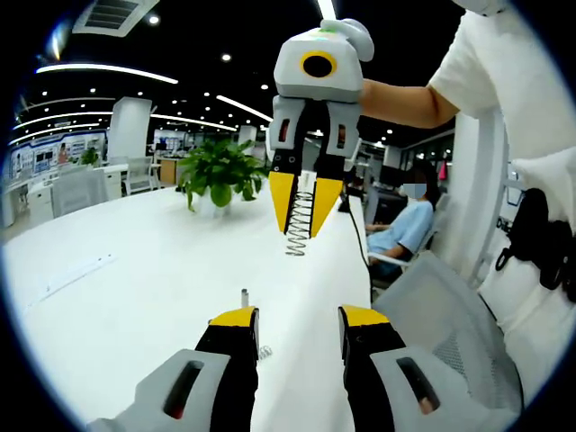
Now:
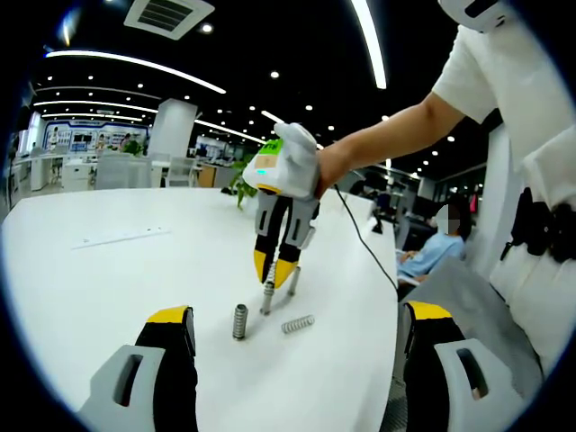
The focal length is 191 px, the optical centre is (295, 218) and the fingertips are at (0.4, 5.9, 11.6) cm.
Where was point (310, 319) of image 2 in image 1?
[267, 348]
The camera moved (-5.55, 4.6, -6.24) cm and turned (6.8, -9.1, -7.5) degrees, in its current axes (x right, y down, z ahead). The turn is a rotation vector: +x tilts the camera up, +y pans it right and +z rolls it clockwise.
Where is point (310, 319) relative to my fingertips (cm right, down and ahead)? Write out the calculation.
Match in image 1: (267, 348)
Lens distortion: too large to triangulate
Depth by eye ≈ 27.2 cm
Right of the camera ≈ 2.5 cm
Down from the camera ≈ 16.1 cm
Offset = (right, down, depth) - fingertips = (2.5, 16.1, 27.2) - (0.4, 5.9, 11.6) = (2.1, 10.2, 15.6) cm
Is that point where the fingertips would close? no
